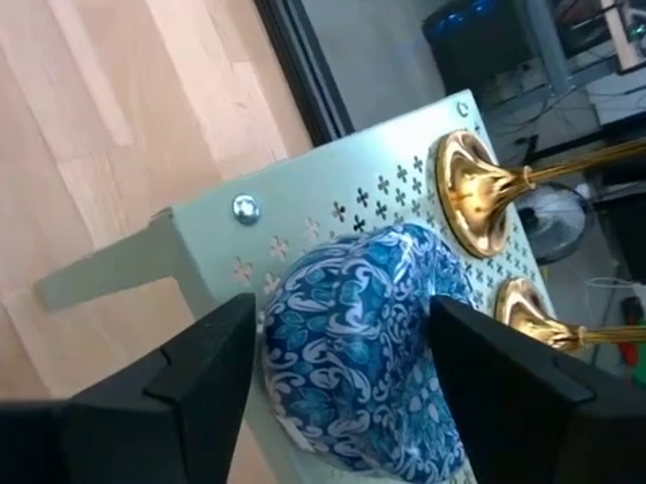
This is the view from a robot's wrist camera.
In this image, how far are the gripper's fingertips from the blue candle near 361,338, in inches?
The gap is 0.7 inches.
